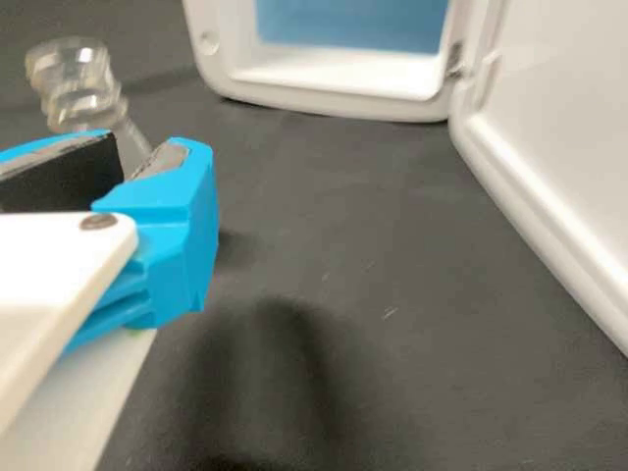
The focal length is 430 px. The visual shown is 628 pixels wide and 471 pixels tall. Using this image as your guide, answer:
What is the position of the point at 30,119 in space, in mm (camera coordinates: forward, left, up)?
(458, 296, 124)

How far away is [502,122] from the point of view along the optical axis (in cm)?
32.4

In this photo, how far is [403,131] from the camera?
0.415 metres

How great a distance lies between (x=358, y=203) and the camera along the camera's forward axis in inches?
13.45

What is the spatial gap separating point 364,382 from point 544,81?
218 mm

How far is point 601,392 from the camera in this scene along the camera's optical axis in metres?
0.223

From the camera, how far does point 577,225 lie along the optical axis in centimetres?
26.0

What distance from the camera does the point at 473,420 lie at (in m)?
0.216

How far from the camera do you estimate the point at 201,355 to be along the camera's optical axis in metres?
0.247

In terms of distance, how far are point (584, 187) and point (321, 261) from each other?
16.5 cm

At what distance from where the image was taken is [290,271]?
11.48 inches

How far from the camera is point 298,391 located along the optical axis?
0.754 ft

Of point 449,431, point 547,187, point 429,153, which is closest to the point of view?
point 449,431

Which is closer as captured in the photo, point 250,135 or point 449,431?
point 449,431

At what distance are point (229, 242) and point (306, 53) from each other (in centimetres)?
27.9

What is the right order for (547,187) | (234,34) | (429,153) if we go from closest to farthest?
(547,187) < (429,153) < (234,34)

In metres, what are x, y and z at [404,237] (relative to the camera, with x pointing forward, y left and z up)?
(0.311, -0.069, -0.001)

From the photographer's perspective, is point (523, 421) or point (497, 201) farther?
point (497, 201)

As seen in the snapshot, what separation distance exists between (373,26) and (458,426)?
480 mm

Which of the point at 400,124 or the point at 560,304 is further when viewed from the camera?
the point at 400,124

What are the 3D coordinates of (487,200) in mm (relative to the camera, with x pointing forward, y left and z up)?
(338, -139, 28)

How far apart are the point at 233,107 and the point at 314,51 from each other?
0.116 meters

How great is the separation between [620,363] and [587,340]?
18 millimetres
